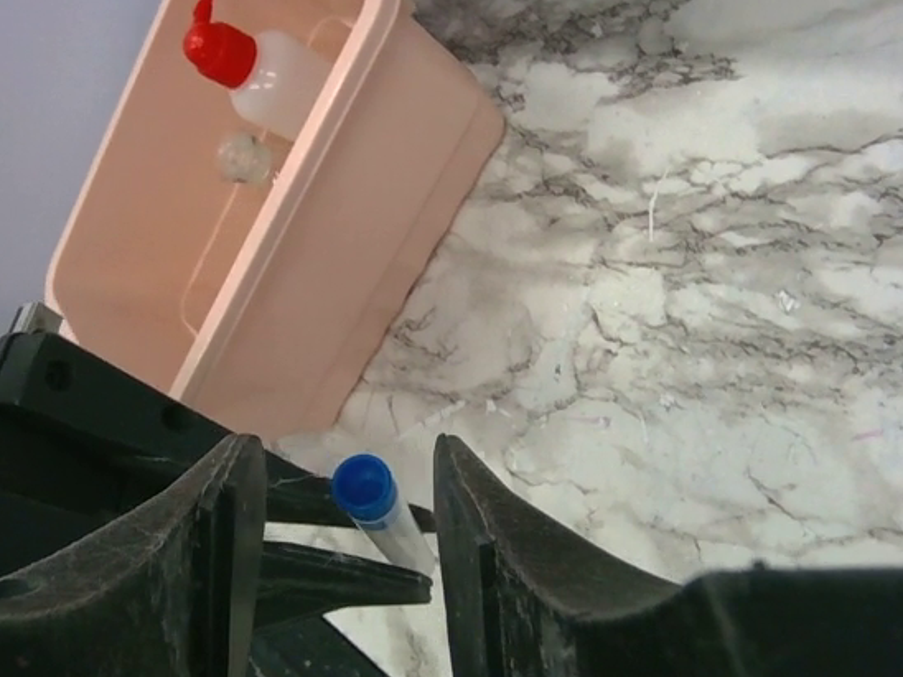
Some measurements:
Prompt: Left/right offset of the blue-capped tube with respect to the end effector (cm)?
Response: 0.3 cm to the right.

